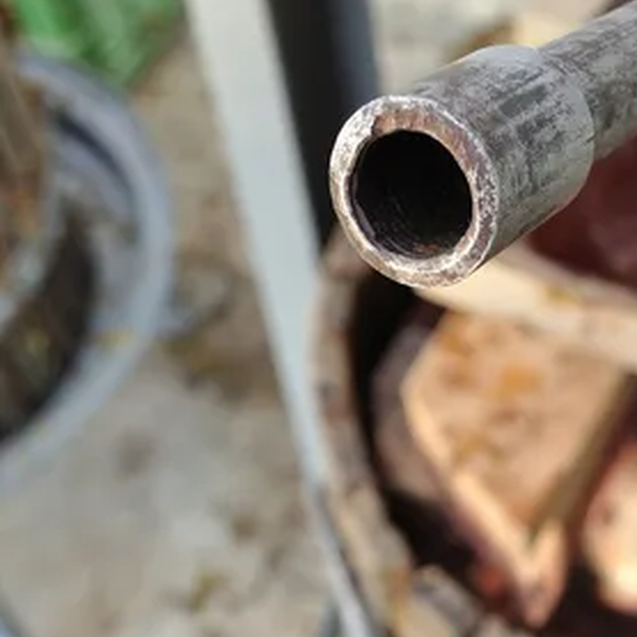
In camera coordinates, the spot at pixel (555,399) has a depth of 35.1 inches.
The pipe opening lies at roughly 20.0 inches from the camera.
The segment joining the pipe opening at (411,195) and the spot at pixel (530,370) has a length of 15.7 inches.
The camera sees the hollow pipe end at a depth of 20.0 inches.
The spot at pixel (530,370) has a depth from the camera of 35.6 inches.
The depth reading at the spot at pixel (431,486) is 35.7 inches.
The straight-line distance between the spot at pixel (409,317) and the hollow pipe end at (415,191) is 18.4 inches.
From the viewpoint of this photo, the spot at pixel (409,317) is 38.3 inches away.
